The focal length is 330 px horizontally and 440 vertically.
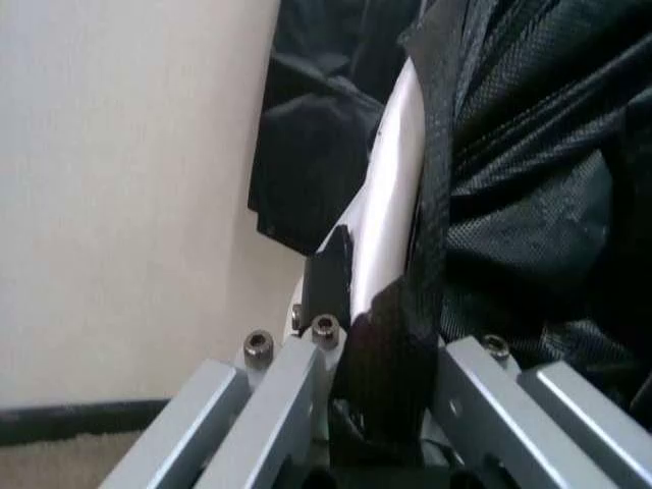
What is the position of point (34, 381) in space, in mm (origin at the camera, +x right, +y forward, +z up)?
(-397, 447, -137)

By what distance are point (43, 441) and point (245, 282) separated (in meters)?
0.34

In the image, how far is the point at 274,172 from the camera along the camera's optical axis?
0.36 m

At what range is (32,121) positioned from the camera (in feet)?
1.07

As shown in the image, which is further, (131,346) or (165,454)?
(131,346)

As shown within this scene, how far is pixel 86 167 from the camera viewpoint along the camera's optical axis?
1.185 ft

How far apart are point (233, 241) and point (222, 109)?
14.0 centimetres

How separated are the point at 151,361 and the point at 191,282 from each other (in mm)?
123

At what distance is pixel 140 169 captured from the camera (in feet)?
1.25

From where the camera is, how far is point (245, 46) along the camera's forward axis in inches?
14.19

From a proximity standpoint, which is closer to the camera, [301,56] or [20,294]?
[301,56]

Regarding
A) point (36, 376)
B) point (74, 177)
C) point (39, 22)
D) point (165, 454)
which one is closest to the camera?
point (165, 454)

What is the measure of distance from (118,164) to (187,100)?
97mm

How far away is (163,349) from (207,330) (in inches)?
2.64

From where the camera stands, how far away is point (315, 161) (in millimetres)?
353

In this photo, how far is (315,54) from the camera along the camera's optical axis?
331 millimetres

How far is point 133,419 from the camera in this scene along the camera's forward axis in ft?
1.74

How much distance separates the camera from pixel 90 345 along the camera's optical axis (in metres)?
0.45

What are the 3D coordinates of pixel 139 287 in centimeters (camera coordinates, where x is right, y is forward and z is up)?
(-25.0, 44.3, -4.0)

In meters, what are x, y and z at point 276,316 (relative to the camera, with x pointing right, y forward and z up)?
(-0.078, 0.546, -0.085)

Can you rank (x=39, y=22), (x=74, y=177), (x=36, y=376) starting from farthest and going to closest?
(x=36, y=376) > (x=74, y=177) > (x=39, y=22)

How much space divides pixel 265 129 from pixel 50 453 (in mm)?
486

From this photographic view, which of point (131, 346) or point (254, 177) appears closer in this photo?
point (254, 177)
